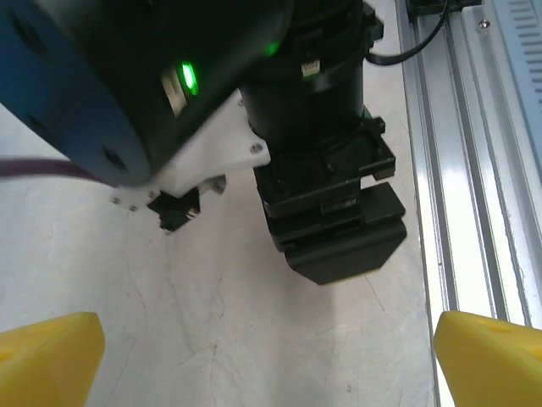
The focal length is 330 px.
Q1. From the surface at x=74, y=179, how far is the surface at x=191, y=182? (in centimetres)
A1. The distance is about 24.8 centimetres.

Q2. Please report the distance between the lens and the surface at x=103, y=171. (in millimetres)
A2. Roughly 84 millimetres from the viewpoint.

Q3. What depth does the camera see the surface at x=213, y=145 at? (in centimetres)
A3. Estimated at 15.9 centimetres.

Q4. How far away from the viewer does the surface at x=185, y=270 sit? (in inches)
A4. Somewhere near 10.9 inches.

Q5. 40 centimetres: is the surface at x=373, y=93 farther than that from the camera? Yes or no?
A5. No

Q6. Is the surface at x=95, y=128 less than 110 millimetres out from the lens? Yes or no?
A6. Yes

